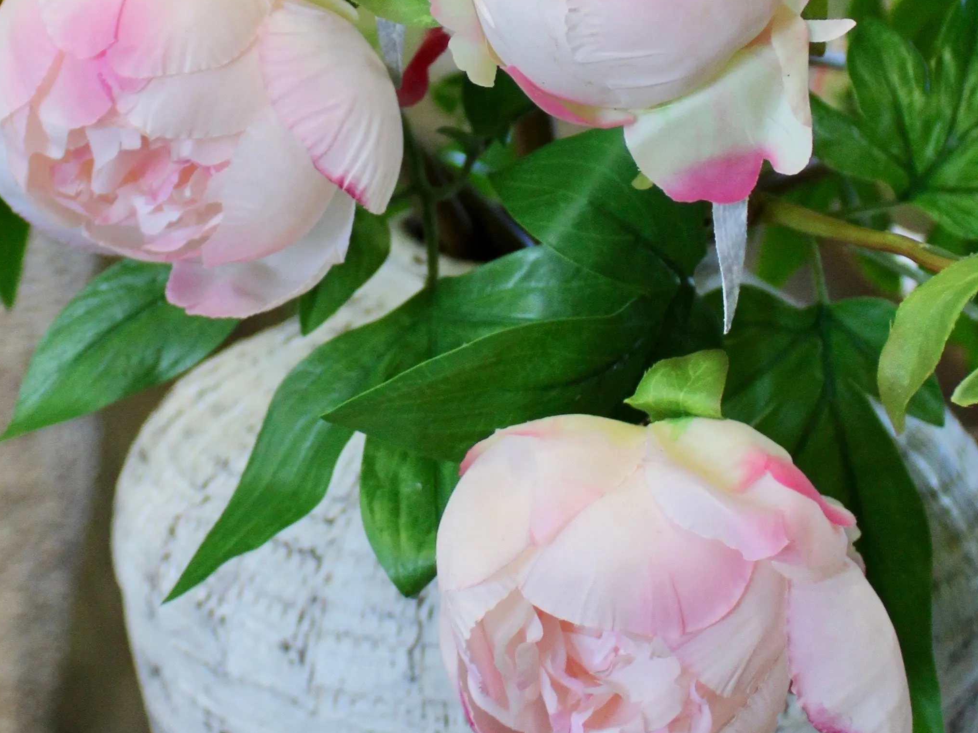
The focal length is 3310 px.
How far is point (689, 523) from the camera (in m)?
0.86
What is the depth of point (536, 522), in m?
0.87
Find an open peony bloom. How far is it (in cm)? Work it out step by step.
Position in the image: (654, 609)
Edge pixels: (438, 558), (904, 669)
Apparent size = sqrt((904 - 438)**2 + (669 - 558)**2) = 479 px
Real size ~ 12.6 cm
Depth = focal length * real size / apparent size = 3310 * 12.6 / 479 = 87.1 cm
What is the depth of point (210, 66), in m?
0.89
